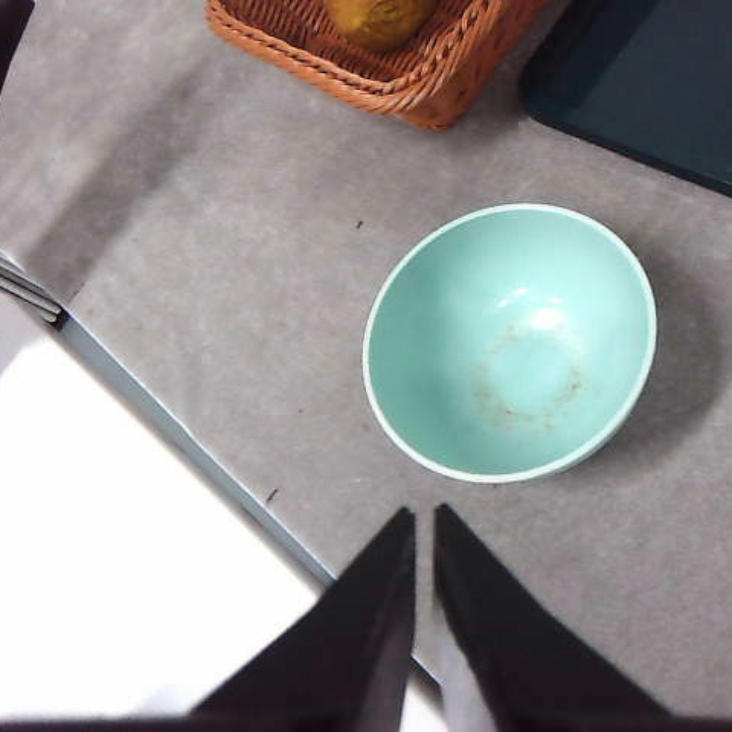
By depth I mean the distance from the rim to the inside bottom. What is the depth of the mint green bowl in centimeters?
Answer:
6.1
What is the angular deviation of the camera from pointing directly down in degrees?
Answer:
33
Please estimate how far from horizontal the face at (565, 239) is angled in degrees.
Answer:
75
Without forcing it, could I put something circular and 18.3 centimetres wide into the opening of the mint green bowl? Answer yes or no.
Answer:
no
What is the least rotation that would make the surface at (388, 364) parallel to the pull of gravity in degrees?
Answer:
17
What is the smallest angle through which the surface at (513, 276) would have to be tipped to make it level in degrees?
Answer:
66
